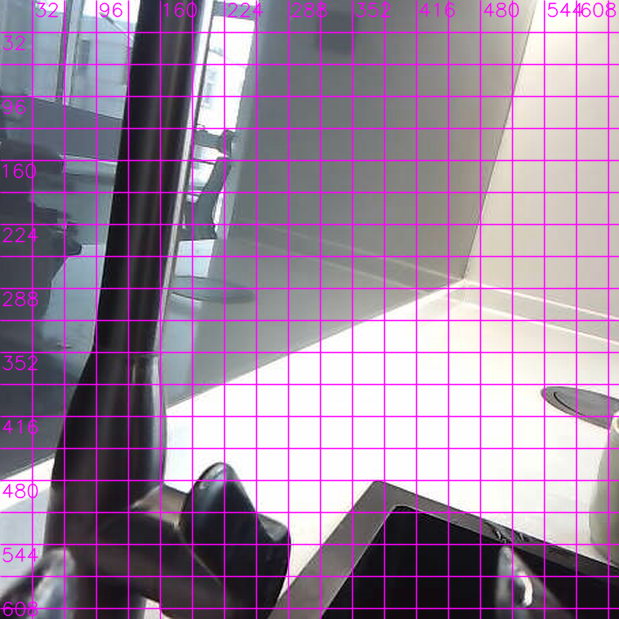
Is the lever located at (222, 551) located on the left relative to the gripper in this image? yes
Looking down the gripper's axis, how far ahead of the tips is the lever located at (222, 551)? Roughly 5.7 centimetres ahead of the tips.
